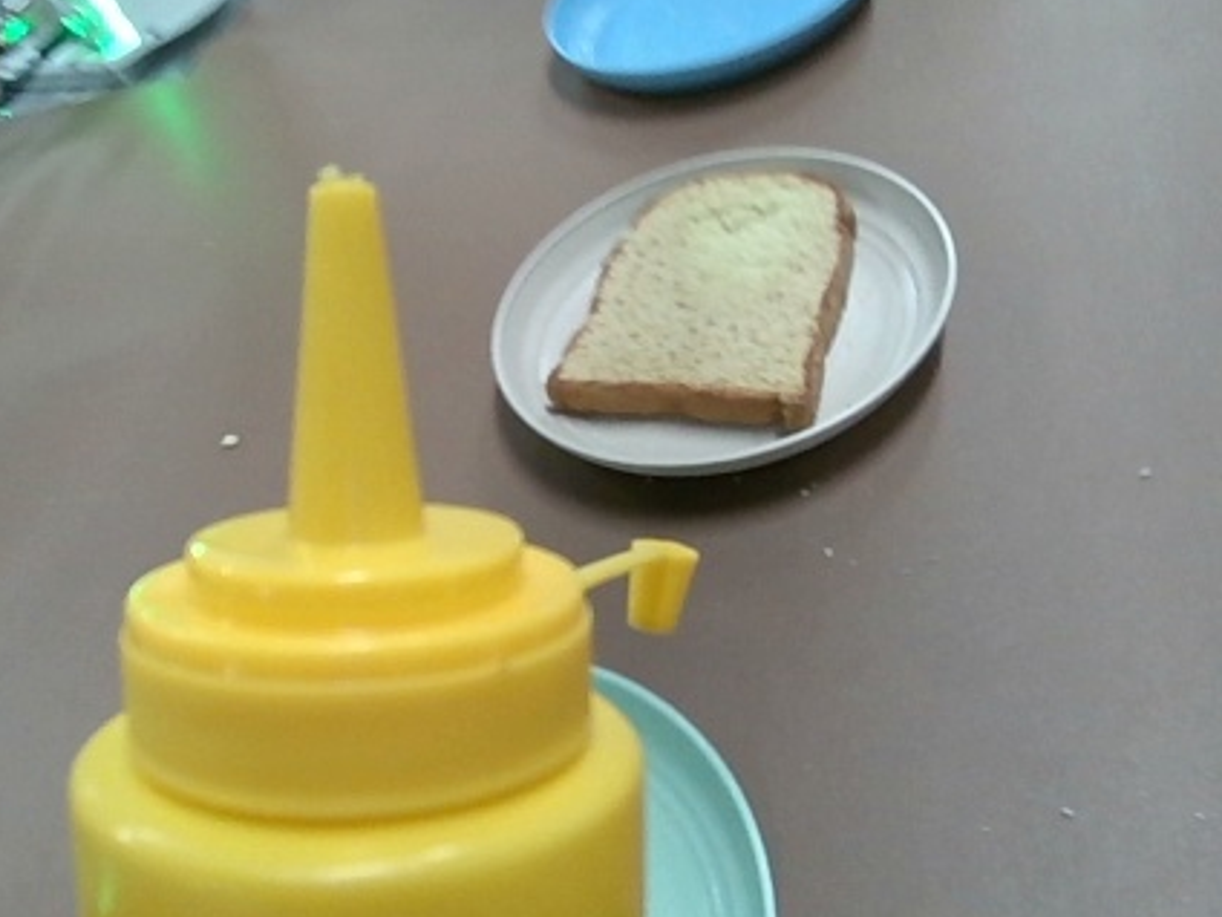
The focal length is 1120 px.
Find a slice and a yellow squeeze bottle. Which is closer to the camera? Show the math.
Slice: pixel (724, 286), depth ≈ 48.6 cm
Yellow squeeze bottle: pixel (358, 803), depth ≈ 8.4 cm
Comparison: 8.4 < 48.6
Answer: yellow squeeze bottle
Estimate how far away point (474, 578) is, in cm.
9.0
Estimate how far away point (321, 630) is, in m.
0.087
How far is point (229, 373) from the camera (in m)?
0.604
